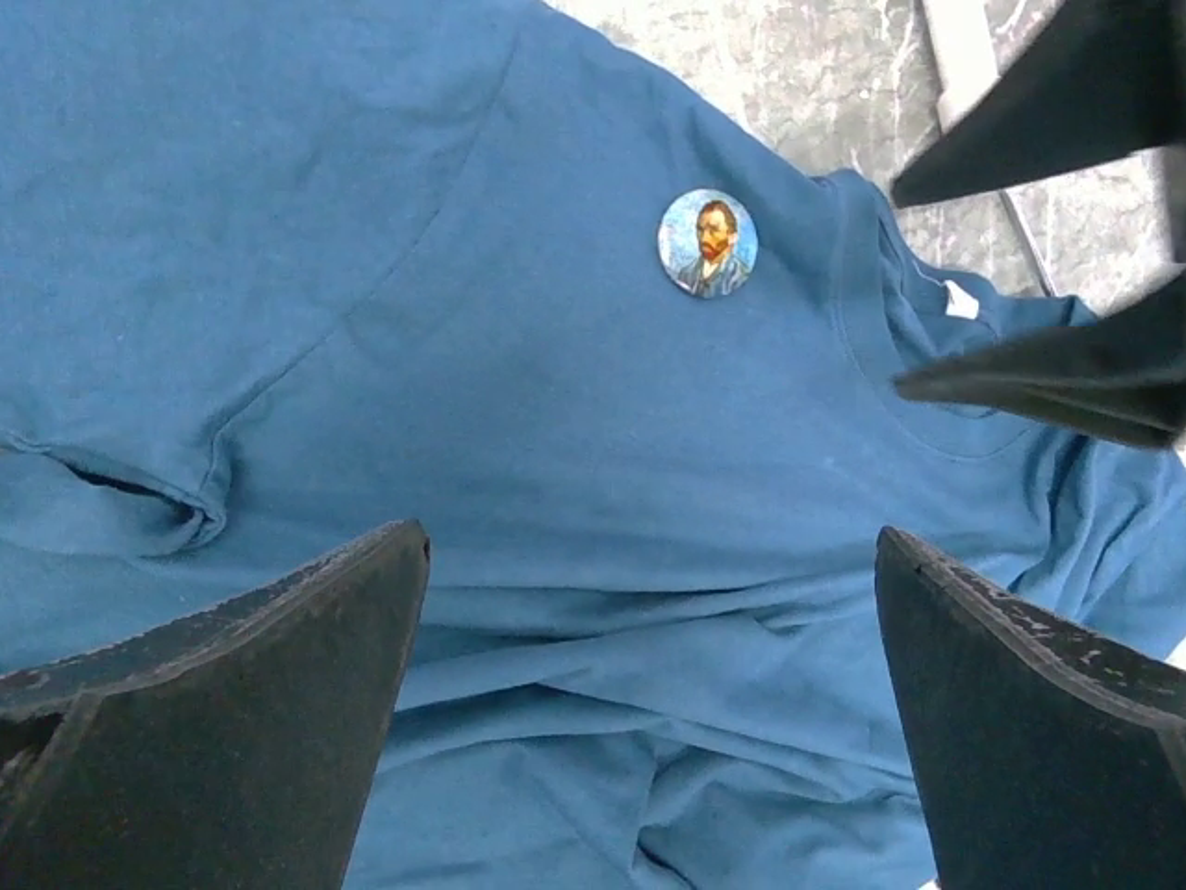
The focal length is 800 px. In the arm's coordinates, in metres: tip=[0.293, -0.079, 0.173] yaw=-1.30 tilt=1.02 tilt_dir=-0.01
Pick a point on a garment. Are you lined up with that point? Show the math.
Garment: at (264, 325)
Going straight down, the gripper lands at: (488, 525)
Gap right in the image ≈ -0.075 m
Gap up in the image ≈ 0.064 m
Image right, in the arm's axes = (cos(yaw), sin(yaw)) = (cos(-1.30), sin(-1.30)) = (0.267, -0.964)
Image up, in the arm's axes = (-sin(yaw), cos(yaw)) = (0.964, 0.267)
Move = gap right · image right + gap up · image up = -0.075 · (0.267, -0.964) + 0.064 · (0.964, 0.267) = (0.042, 0.089) m
Target = tip + move = (0.293, -0.079) + (0.042, 0.089) = (0.335, 0.010) m
Length of the move = √(0.042² + 0.089²) = 0.098 m
Lined up (within 0.02 m)? 0.098 ≥ 0.02, so no
